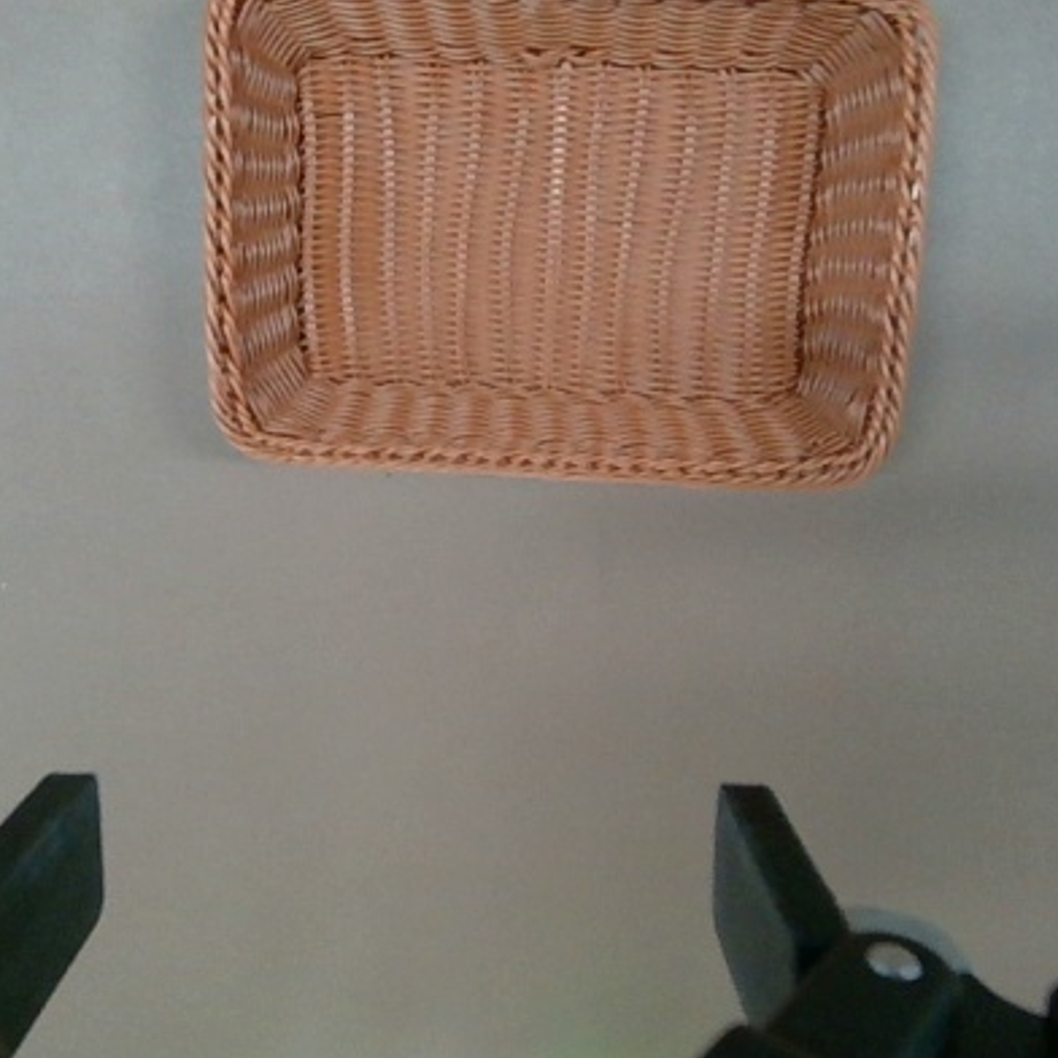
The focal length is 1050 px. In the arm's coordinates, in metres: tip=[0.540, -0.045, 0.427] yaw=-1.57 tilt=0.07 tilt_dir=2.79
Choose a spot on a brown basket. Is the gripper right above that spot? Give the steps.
Brown basket: at (560, 217)
Spot straight below the gripper: (473, 453)
Error right in the picture ≈ 0.048 m
Error up in the picture ≈ 0.120 m
Picture right, in the arm's axes = (cos(yaw), sin(yaw)) = (cos(-1.57), sin(-1.57)) = (0.001, -1.000)
Picture up, in the arm's axes = (-sin(yaw), cos(yaw)) = (1.000, 0.001)
Move = error right × picture right + error up × picture up = 0.048 × (0.001, -1.000) + 0.120 × (1.000, 0.001) = (0.120, -0.048) m
Goal = tip + move = (0.540, -0.045) + (0.120, -0.048) = (0.660, -0.093) m
Distance to move = √(0.120² + (-0.048)²) = 0.129 m
Lined up (within 0.02 m)? 0.129 ≥ 0.02, so no
